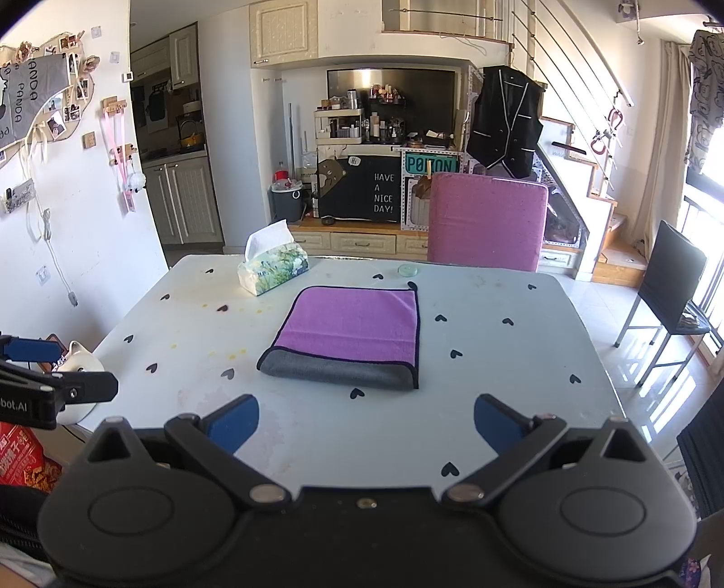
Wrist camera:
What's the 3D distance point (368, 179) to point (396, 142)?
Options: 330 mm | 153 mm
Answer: 330 mm
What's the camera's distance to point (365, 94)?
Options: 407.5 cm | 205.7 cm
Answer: 205.7 cm
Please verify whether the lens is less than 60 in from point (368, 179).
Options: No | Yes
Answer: No
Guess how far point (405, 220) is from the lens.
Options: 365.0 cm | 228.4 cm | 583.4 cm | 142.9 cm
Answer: 228.4 cm
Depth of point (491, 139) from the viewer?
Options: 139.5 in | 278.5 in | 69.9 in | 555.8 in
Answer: 69.9 in
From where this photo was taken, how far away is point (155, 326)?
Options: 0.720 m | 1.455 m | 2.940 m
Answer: 0.720 m
